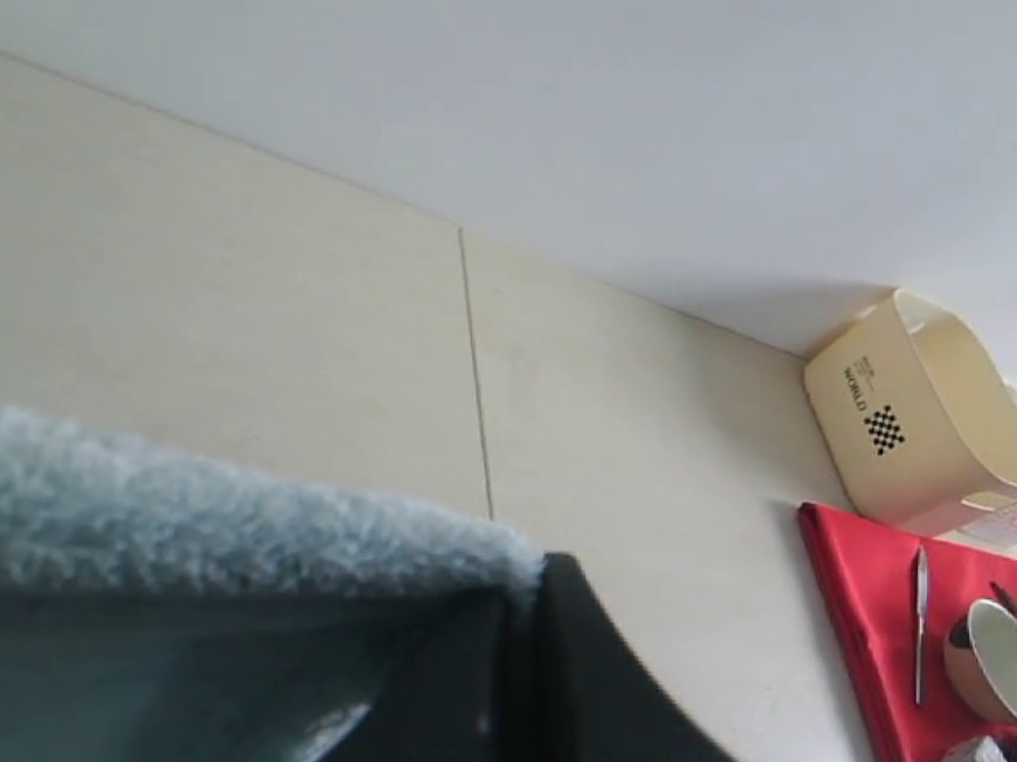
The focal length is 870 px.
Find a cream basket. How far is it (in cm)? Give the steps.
Position in the image: (911, 414)
Endpoints: (865, 308), (973, 524)
Size in the image = sqrt((973 - 865)^2 + (524 - 308)^2) = 241 px
True size: about 26.5 cm
Depth = focal length * true size / size in the image = 870 * 26.5 / 241 = 95.7 cm
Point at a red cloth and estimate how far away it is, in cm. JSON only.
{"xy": [856, 655], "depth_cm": 81.3}
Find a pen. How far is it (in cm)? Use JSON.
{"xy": [922, 617], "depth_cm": 90.6}
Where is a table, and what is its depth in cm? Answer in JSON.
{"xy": [229, 266], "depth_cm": 64.1}
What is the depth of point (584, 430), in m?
0.774
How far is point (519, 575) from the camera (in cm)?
10.8
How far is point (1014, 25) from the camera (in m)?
0.703
